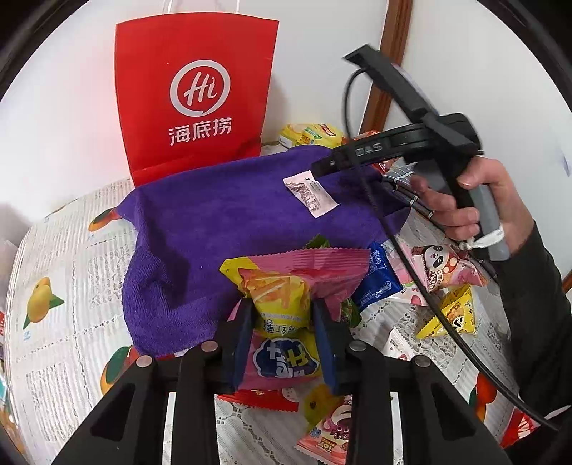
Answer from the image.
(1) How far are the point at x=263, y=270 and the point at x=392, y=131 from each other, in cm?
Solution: 13.9 centimetres
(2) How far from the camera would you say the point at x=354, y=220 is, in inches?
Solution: 11.5 inches
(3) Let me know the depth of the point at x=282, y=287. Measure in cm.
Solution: 11.8 centimetres
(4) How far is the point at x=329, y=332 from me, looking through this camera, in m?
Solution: 0.087 metres
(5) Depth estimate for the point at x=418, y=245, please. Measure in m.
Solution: 0.280 metres
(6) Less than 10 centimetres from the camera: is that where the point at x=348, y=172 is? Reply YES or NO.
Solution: NO
